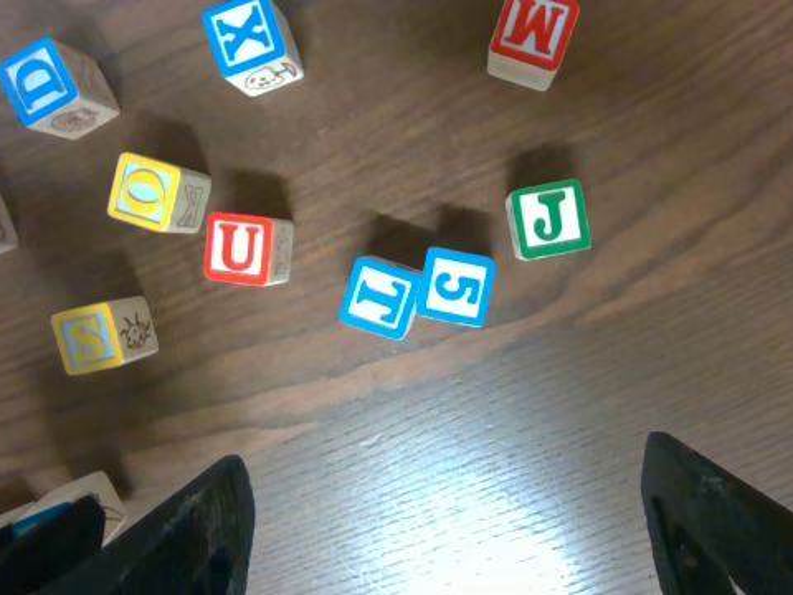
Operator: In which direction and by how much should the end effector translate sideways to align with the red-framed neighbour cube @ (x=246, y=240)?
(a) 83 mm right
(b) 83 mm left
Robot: (b) 83 mm left
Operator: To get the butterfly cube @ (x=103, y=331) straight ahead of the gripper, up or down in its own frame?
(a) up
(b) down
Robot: (b) down
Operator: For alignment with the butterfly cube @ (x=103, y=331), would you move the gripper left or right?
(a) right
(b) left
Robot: (b) left
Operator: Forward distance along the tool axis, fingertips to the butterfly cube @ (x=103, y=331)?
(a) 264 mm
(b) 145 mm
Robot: (b) 145 mm
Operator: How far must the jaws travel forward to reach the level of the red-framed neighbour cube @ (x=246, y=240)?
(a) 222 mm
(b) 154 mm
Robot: (b) 154 mm
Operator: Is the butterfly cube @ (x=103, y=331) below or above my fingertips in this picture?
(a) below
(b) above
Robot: (b) above
